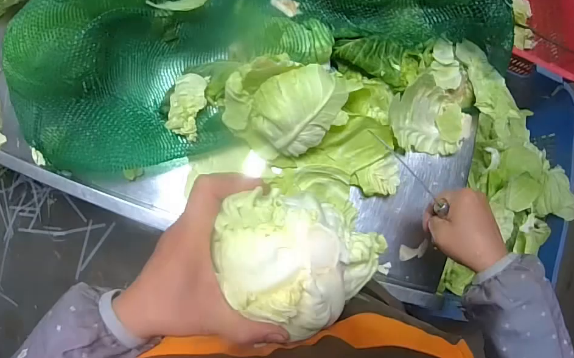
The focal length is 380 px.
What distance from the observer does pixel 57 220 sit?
1.301 m

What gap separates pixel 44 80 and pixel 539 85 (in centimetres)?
111.7

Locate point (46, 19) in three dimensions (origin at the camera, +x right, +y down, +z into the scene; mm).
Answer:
(-291, -199, 360)

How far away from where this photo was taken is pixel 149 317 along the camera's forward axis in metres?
0.229

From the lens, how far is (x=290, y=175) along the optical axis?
496 millimetres

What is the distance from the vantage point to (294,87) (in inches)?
16.91

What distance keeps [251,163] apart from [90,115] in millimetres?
223

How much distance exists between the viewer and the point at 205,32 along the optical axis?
50.6cm

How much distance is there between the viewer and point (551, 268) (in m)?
0.728

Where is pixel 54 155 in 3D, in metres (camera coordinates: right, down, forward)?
(-0.321, -0.032, 0.447)

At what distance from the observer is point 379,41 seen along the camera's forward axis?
484 millimetres

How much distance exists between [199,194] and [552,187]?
86.9cm

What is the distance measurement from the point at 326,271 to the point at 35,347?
0.705 feet

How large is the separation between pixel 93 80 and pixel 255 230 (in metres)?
0.312

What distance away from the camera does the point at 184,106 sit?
484 millimetres

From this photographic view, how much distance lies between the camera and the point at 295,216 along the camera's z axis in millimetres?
242

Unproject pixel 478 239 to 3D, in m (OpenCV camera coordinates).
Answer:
(0.194, 0.060, 0.338)
